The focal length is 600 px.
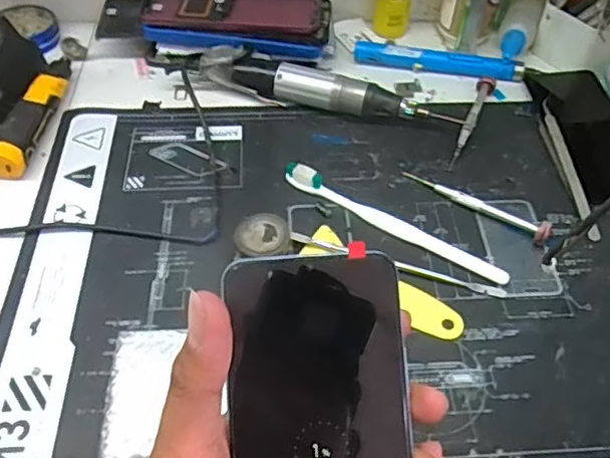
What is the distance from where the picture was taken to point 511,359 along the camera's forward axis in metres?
0.392

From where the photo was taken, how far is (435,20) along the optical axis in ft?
2.106

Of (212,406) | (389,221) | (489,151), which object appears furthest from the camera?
(489,151)

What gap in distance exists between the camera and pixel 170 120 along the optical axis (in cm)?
54.1

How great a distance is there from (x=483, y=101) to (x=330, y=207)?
19.5 centimetres

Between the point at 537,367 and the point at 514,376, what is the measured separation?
0.018 m

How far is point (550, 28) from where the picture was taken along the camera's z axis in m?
0.591

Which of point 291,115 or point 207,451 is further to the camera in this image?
point 291,115

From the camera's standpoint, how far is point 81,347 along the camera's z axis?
0.392 metres

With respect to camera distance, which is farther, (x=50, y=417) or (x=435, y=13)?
(x=435, y=13)

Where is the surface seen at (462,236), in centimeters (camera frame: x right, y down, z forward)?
(12.0, 0.6, 45.7)

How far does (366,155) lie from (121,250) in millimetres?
214

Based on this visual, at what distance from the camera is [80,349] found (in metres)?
0.391

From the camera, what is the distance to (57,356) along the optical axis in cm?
38.6

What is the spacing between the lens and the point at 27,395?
14.45 inches

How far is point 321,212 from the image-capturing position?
18.45 inches

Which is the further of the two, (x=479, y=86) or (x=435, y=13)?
(x=435, y=13)

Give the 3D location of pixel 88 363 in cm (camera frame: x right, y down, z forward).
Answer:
(-13.7, 8.5, 38.6)

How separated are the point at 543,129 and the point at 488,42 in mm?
144

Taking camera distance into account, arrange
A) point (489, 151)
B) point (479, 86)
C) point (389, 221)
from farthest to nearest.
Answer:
1. point (479, 86)
2. point (489, 151)
3. point (389, 221)

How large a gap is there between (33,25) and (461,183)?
0.463 meters

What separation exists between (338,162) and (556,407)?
25.3cm

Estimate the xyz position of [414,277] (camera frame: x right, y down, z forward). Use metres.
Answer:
(0.079, 0.035, 0.431)
